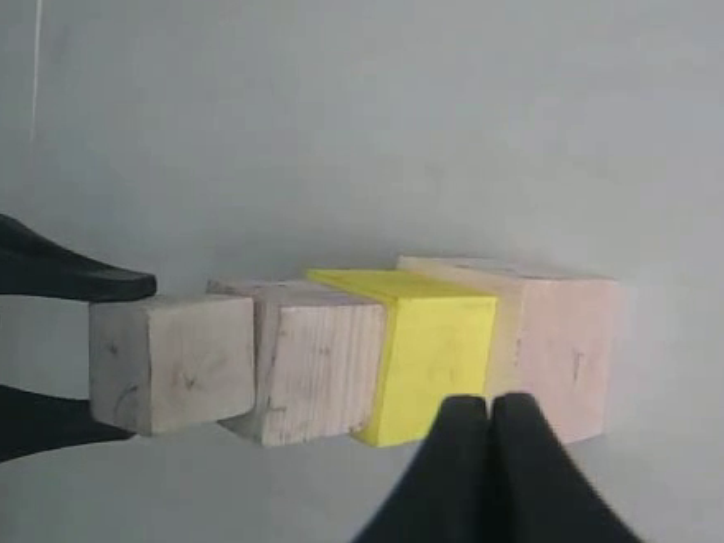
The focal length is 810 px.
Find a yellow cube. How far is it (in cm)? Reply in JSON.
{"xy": [440, 323], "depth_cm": 34.8}
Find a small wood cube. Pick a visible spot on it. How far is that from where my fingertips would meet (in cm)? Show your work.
Where the fingertips would meet: at (490, 456), depth ≈ 12.0 cm
Small wood cube: at (173, 361), depth ≈ 27.3 cm
Forward = object depth - fingertip depth = 27.3 - 12.0 = 15.3 cm
Right of the fingertips ≈ -10.4 cm
Down from the fingertips ≈ 1.1 cm
Total distance = sqrt(forward^2 + right^2 + down^2) = sqrt(15.3^2 + (-10.4)^2 + 1.1^2) = 18.5 cm
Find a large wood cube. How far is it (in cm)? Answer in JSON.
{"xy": [553, 334], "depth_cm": 38.7}
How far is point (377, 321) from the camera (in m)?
0.327
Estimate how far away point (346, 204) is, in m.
0.561
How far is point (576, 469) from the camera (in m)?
0.094
